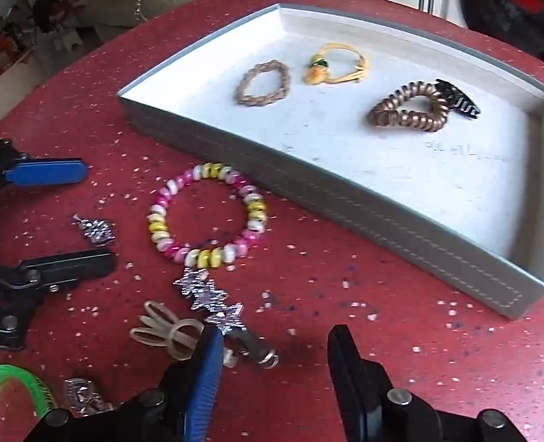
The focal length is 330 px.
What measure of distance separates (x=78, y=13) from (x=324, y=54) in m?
3.03

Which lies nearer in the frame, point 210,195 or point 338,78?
point 210,195

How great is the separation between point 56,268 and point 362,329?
0.490 ft

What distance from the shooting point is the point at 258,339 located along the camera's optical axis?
135 mm

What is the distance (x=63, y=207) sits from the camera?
20.6 cm

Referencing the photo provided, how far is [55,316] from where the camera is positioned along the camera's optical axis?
0.505 ft

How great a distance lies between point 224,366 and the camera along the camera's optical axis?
131mm

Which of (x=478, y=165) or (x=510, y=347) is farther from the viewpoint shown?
(x=478, y=165)

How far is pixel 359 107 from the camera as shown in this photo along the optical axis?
220 mm

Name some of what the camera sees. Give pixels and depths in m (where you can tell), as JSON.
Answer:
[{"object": "pink-yellow bead bracelet", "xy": [206, 214]}, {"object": "beige rabbit clip", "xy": [165, 331], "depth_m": 0.143}, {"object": "heart clip", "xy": [96, 228], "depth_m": 0.183}, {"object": "green bangle", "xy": [10, 400]}, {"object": "silver star clip", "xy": [218, 307], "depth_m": 0.146}, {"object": "grey tray", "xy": [415, 245], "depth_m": 0.137}]

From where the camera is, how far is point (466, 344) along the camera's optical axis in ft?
0.40

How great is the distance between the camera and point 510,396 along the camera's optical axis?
0.10 metres

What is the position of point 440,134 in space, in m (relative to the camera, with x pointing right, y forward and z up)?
(0.113, 0.197, 0.061)

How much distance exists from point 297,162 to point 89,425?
129mm

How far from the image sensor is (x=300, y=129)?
0.21 m

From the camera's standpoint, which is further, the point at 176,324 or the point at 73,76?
the point at 73,76

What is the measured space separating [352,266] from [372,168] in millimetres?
64

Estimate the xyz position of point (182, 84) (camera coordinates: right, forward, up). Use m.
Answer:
(-0.077, 0.262, 0.121)
